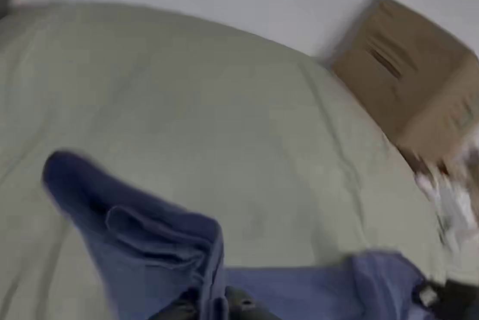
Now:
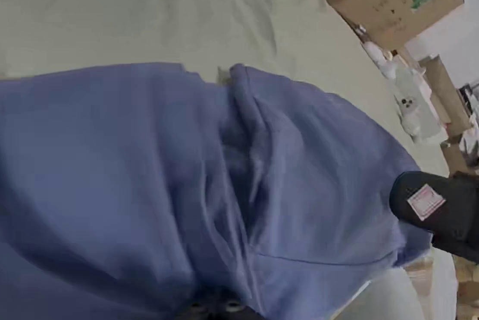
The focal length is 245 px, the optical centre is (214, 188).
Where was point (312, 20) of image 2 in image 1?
[381, 180]
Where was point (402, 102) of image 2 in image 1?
[442, 222]
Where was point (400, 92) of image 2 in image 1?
[442, 210]
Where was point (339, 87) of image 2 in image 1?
[396, 240]
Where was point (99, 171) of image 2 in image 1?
[315, 317]
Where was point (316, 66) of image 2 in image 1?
[383, 230]
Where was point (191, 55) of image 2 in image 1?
[329, 250]
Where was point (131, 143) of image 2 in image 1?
[323, 306]
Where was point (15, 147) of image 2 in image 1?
[290, 310]
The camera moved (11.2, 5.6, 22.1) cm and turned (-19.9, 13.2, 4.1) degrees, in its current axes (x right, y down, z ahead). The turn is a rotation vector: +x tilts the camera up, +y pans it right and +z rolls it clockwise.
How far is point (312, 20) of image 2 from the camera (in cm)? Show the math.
Match in image 1: (381, 180)
Lens distortion: too large to triangulate
Depth: about 34.7 cm
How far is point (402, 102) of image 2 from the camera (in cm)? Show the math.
Match in image 1: (442, 222)
Lens distortion: too large to triangulate
Depth: about 47.6 cm
